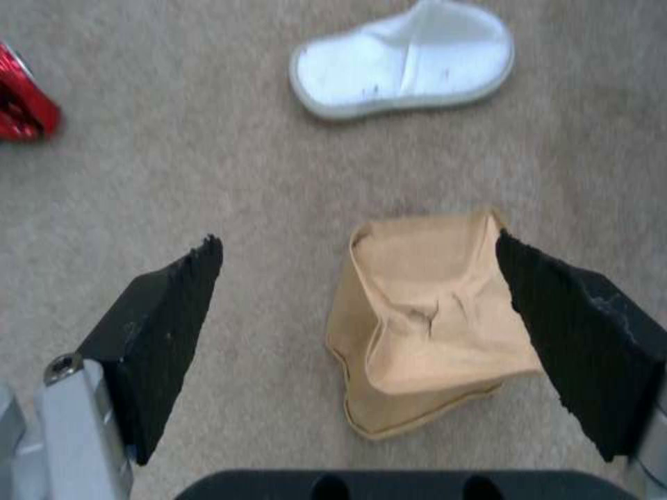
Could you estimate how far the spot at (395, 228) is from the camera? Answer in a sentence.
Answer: I'd estimate 239 millimetres.
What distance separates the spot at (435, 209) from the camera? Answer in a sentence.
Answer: The camera is 339 millimetres from the spot at (435, 209).
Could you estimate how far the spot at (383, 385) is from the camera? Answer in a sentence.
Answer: It's about 205 millimetres away.
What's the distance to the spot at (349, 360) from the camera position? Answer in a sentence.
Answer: It's roughly 258 millimetres from the lens.
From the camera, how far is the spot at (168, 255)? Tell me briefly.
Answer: Close to 286 millimetres.
